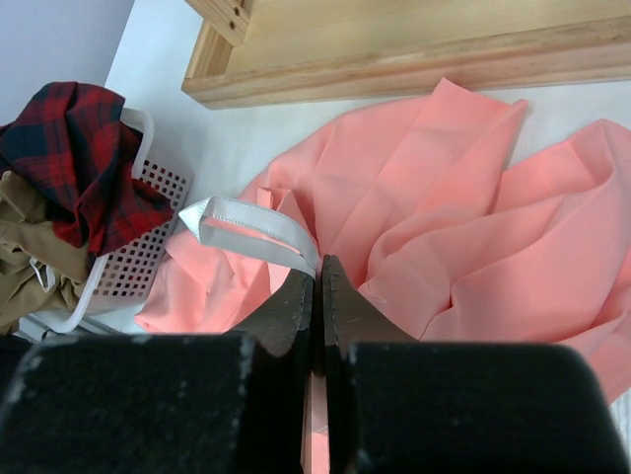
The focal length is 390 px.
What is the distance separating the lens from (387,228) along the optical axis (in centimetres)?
33.6

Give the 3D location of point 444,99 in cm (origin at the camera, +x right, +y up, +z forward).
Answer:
(11.2, 12.7, 34.7)

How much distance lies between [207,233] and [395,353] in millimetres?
99

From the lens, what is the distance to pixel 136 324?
0.494m

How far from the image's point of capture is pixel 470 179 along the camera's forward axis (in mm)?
304

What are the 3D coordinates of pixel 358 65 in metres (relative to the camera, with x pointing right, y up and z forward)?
(0.037, 0.168, 0.371)

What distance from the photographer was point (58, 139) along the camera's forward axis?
0.381 metres

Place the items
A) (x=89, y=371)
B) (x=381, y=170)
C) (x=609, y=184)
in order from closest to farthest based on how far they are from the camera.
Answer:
1. (x=89, y=371)
2. (x=609, y=184)
3. (x=381, y=170)

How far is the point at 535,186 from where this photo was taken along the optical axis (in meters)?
0.279

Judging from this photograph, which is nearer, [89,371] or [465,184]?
[89,371]

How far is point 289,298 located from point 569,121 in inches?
12.00

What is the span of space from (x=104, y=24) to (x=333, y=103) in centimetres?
62.1

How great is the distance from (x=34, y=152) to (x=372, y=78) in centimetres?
34.4

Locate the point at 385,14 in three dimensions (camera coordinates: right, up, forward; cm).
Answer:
(7.5, 25.5, 43.3)

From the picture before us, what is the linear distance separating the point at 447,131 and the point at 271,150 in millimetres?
210

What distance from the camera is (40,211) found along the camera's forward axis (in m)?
0.383

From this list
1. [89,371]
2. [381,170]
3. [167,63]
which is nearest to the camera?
[89,371]

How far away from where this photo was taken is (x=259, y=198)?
0.418m

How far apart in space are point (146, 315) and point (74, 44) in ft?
1.978

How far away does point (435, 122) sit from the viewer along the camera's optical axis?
350 mm

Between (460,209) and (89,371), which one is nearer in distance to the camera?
(89,371)

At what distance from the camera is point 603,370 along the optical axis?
0.234m

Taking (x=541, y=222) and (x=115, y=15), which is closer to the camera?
(x=541, y=222)
